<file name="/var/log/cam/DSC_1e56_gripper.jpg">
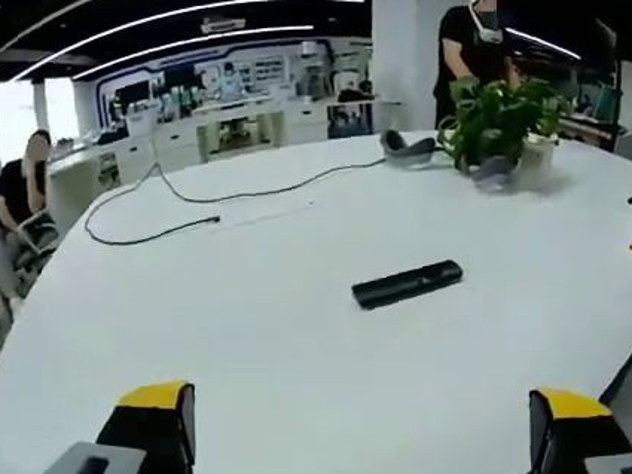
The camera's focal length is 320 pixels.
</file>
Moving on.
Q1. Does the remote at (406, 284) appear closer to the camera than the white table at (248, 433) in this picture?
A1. no

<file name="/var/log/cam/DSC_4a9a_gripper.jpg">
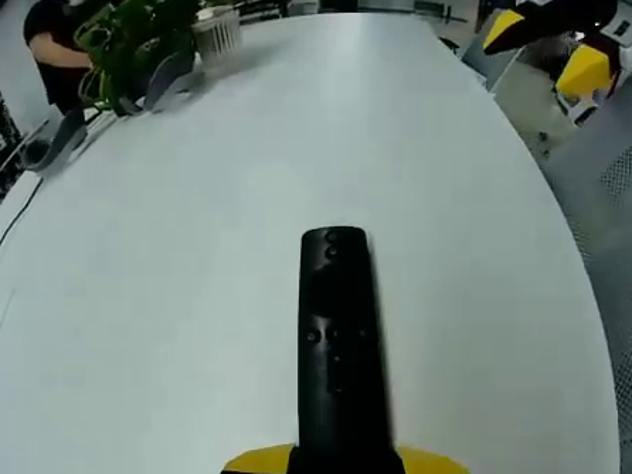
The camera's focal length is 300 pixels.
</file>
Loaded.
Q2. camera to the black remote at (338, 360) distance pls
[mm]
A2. 113 millimeters

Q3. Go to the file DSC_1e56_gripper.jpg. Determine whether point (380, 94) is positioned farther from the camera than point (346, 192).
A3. yes

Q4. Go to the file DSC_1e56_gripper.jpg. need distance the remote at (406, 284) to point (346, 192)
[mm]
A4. 358 millimeters

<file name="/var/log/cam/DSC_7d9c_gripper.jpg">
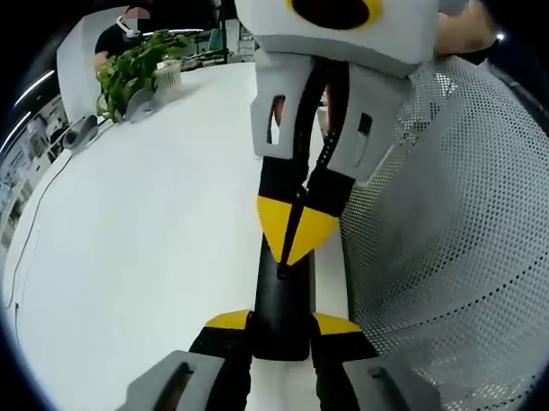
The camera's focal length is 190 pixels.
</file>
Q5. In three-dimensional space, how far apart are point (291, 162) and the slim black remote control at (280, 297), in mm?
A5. 86 millimeters

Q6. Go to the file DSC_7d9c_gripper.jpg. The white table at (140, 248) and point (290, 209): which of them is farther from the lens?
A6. the white table at (140, 248)

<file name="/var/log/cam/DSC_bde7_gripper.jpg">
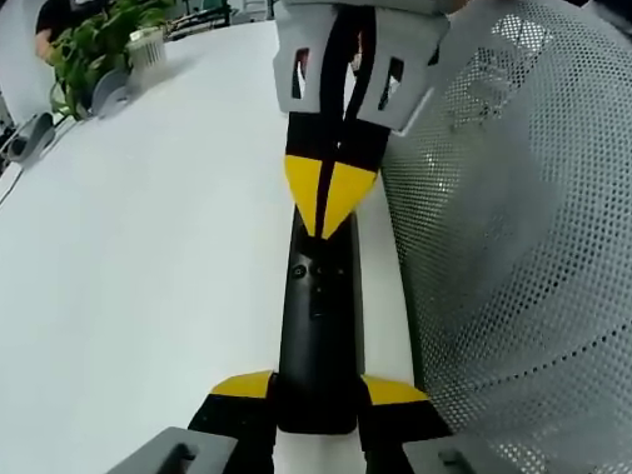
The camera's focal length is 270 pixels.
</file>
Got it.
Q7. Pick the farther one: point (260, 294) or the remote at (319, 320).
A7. point (260, 294)

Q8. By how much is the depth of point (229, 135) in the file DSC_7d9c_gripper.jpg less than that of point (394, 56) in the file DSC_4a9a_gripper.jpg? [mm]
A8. 180 millimeters

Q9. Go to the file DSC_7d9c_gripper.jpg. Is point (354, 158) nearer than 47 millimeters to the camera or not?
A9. no

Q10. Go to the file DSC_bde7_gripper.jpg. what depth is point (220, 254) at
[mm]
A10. 170 millimeters

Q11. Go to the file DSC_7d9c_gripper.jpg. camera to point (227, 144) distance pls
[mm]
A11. 267 millimeters

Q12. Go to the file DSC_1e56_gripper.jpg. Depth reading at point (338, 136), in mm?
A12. 2948 millimeters

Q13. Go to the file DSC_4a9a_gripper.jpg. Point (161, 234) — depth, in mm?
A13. 213 millimeters

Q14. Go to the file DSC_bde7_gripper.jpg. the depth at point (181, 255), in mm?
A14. 169 millimeters

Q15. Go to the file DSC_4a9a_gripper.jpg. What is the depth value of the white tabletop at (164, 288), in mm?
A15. 178 millimeters

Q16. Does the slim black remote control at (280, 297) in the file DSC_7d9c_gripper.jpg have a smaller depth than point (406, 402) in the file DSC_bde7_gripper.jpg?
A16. no

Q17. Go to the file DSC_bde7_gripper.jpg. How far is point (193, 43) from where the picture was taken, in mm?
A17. 778 millimeters

